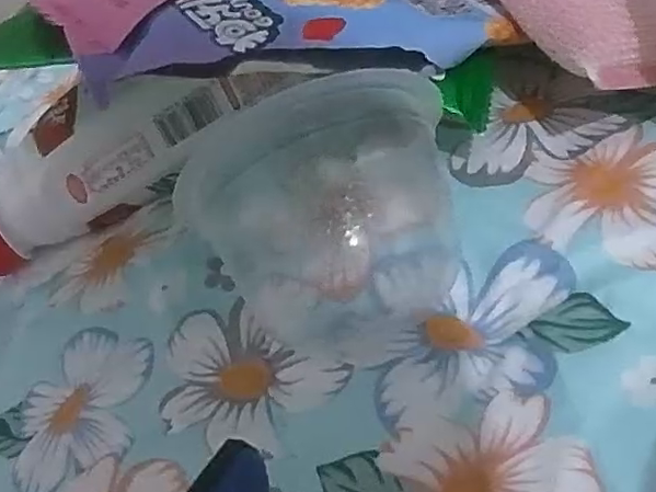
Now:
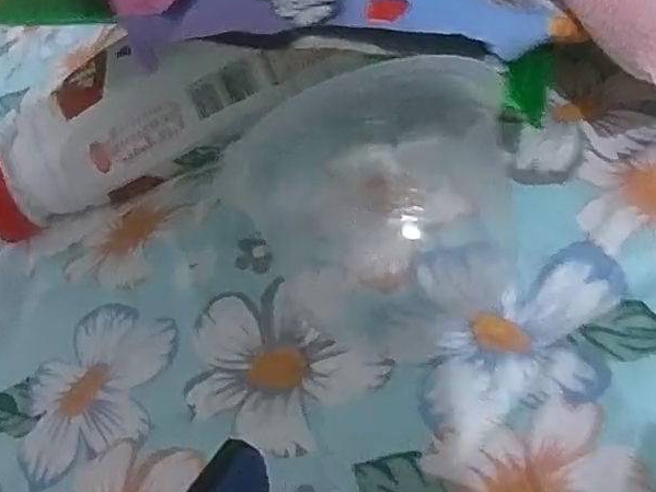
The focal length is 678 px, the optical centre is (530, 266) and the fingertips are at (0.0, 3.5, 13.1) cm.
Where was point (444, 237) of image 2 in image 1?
[398, 244]
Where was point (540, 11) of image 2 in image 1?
[478, 16]
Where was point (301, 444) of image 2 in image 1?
[267, 449]
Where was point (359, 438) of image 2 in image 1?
[321, 441]
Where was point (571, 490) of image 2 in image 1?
[518, 481]
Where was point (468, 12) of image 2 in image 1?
[404, 24]
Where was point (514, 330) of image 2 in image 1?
[465, 329]
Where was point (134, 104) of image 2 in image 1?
[104, 137]
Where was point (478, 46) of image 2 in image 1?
[414, 57]
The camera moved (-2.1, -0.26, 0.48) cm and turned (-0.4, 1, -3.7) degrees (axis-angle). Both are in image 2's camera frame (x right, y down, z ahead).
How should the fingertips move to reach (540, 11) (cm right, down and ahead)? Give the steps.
Match in image 1: (478, 16)
Lens distortion: small
Corrected for the turn = (478, 16) rotated by (0.4, -1, 3.7) degrees = (482, 7)
Disparity in x = 482 - 540 = -58 px
Pixels from centre = 482 - 530 = -48 px
Depth = (focal length * move right - pixels from centre * move ahead) / disparity = (678 * (-2.1) - (-48) * 0.48) / (-58) = (-1423.8 - (-23.04)) / (-58) = -1400.76 / (-58) = 24.2 cm
Right of the camera: about 0.4 cm
Down from the camera: about -9.5 cm
From the fingertips = (right, down, depth) - fingertips = (0.4, -9.5, 24.2) - (0.0, 3.5, 13.1) = (0.4, -13.0, 11.1) cm
Between the fingers? no
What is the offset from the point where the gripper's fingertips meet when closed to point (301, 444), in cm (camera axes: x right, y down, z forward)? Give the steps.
Match in image 1: (267, 449)
Lens distortion: too large to triangulate
Depth: about 18.6 cm
Right of the camera: about -6.7 cm
Down from the camera: about 5.2 cm
From the fingertips = (right, down, depth) - fingertips = (-6.7, 5.2, 18.6) - (0.0, 3.5, 13.1) = (-6.7, 1.7, 5.5) cm
Between the fingers? no
